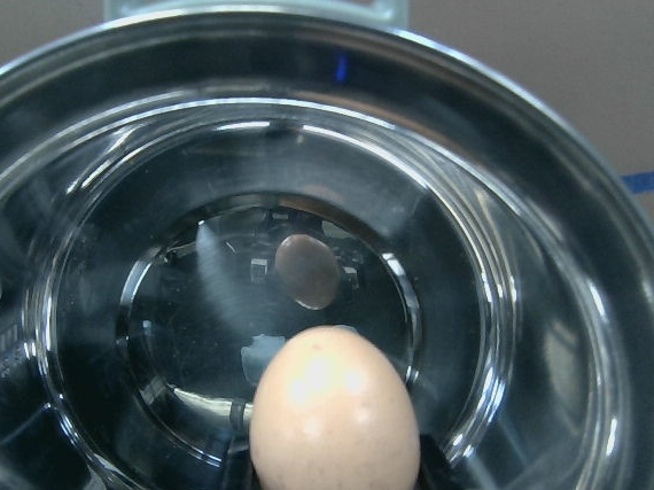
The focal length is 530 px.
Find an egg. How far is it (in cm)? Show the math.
Position in the image: (334, 435)
Edge pixels: (250, 438), (418, 438)
Size in pixels = 418 − 250 = 168 px
Real size ≈ 4.3 cm
Depth = focal length × real size / size in pixels = 530 × 4.3 / 168 = 13.6 cm
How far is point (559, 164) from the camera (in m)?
0.13
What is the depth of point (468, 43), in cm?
23.6
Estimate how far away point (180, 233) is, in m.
0.23
